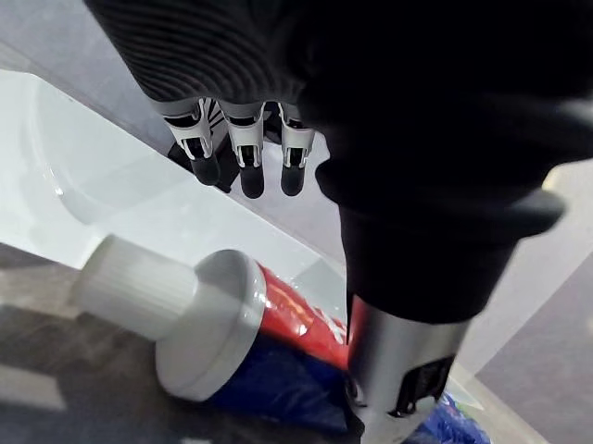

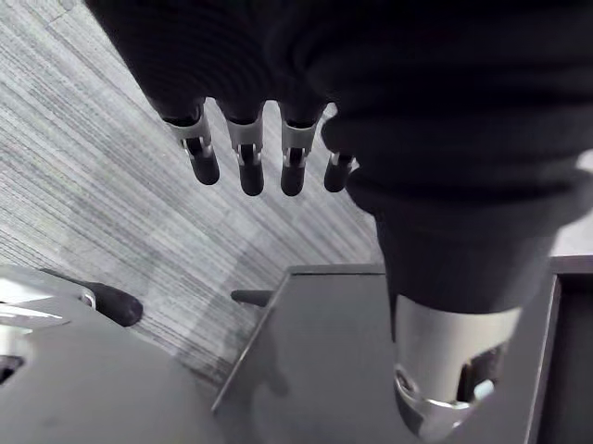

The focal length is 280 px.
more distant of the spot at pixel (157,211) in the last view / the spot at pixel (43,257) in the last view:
the spot at pixel (157,211) in the last view
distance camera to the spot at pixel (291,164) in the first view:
17.5 cm
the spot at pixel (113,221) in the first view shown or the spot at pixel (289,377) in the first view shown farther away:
the spot at pixel (113,221) in the first view shown
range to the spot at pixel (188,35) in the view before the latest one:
5.5 cm
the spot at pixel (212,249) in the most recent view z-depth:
65.6 cm
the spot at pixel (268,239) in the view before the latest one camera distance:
42.8 cm
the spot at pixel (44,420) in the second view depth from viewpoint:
11.9 cm
